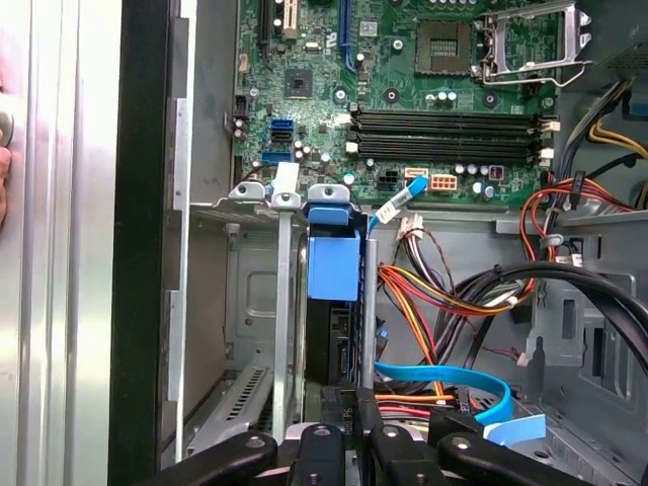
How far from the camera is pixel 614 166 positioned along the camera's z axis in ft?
1.02

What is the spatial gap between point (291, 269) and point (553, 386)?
0.24 metres

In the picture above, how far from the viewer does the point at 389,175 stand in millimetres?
296

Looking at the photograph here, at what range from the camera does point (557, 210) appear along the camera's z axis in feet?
0.94

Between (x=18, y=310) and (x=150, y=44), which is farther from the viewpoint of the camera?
(x=18, y=310)

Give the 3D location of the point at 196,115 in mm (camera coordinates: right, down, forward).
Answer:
(-76, -79, 237)

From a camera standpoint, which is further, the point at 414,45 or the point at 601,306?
the point at 414,45

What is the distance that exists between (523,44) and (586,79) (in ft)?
0.17

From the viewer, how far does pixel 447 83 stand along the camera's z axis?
303 millimetres

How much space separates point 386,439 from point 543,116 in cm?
27.7

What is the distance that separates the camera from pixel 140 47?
0.15 metres

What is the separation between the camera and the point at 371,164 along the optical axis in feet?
0.97

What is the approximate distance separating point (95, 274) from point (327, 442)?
295 millimetres

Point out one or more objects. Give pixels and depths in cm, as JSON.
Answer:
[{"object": "motherboard", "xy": [425, 91], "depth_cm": 30.4}]

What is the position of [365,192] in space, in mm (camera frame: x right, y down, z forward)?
(31, -42, 307)

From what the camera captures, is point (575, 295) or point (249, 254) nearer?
point (575, 295)

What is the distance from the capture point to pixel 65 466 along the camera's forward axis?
0.33 meters

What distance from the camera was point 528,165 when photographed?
0.30 m
